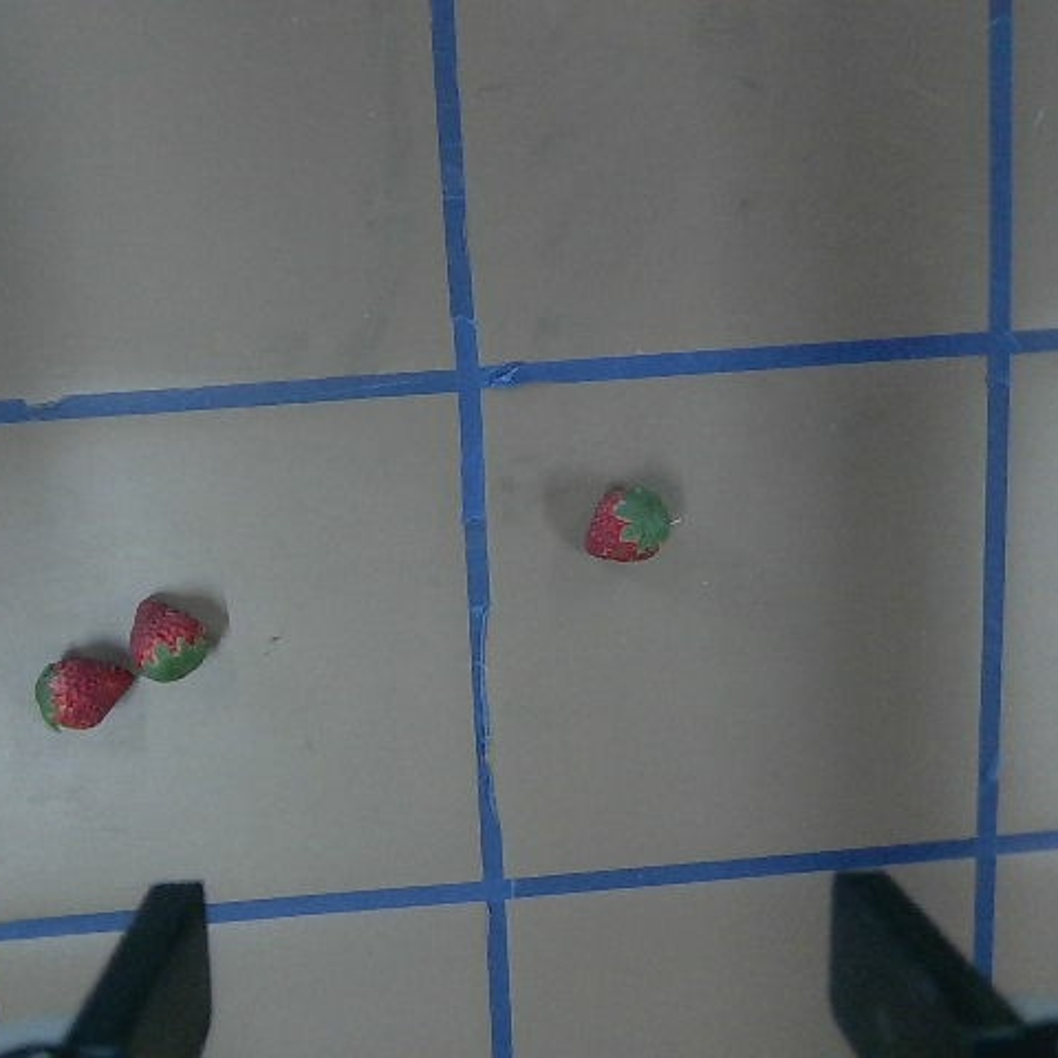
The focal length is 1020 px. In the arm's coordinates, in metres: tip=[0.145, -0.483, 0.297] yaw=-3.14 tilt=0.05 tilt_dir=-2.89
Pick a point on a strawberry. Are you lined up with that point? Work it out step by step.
Strawberry: pixel (76, 688)
Where the gripper would land: (436, 600)
Gap right in the image ≈ -0.152 m
Gap up in the image ≈ -0.029 m
Image right, in the arm's axes = (cos(yaw), sin(yaw)) = (cos(-3.14), sin(-3.14)) = (-1.000, -0.002)
Image up, in the arm's axes = (-sin(yaw), cos(yaw)) = (0.002, -1.000)
Move = gap right · image right + gap up · image up = -0.152 · (-1.000, -0.002) + (-0.029) · (0.002, -1.000) = (0.152, 0.029) m
New position = tip + move = (0.145, -0.483) + (0.152, 0.029) = (0.297, -0.454) m
Distance to move = √(0.152² + 0.029²) = 0.155 m
Lined up (within 0.02 m)? 0.155 ≥ 0.02, so no
